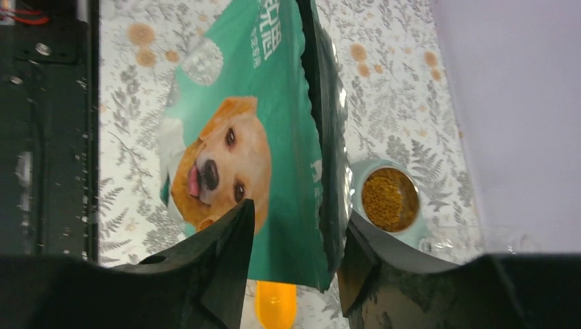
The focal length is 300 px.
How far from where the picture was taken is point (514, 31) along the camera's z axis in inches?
22.58

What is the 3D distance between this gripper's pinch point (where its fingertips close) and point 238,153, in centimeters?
6.1

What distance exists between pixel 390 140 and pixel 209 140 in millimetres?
459

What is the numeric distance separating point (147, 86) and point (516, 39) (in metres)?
0.680

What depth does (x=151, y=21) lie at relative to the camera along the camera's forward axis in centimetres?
47.1

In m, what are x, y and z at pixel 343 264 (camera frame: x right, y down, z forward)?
(0.019, 0.037, 0.114)

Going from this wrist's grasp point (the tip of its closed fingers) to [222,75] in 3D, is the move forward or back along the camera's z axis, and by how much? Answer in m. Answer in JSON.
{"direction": "forward", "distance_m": 0.080}

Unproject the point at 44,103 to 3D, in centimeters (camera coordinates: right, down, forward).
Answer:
(-33.4, -8.7, 39.4)

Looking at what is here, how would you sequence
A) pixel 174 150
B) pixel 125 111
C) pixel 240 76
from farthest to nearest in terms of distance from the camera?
pixel 125 111, pixel 174 150, pixel 240 76

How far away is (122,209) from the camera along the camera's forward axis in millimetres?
404

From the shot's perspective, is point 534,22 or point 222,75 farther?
point 534,22

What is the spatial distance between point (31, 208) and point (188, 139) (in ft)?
0.903

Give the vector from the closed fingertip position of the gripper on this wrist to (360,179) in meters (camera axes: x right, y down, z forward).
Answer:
(0.113, 0.001, 0.345)

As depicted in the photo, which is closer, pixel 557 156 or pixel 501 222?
pixel 557 156

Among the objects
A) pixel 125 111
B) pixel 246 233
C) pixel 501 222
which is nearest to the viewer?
pixel 246 233

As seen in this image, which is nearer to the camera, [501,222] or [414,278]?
[414,278]

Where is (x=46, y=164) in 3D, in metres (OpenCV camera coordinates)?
(-0.320, -0.004, 0.381)

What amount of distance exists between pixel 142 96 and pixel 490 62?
67.7 cm

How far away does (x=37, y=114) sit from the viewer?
0.388 metres

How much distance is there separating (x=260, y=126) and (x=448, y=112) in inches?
24.99

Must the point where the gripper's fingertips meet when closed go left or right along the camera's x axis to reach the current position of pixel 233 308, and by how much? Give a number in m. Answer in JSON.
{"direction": "left", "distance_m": 0.020}

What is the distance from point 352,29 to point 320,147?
0.590 meters

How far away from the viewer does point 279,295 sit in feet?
1.358

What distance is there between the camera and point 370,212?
1.703 feet

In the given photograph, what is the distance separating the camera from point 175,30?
482 millimetres

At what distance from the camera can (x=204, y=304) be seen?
2.78 inches

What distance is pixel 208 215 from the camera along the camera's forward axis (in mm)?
211
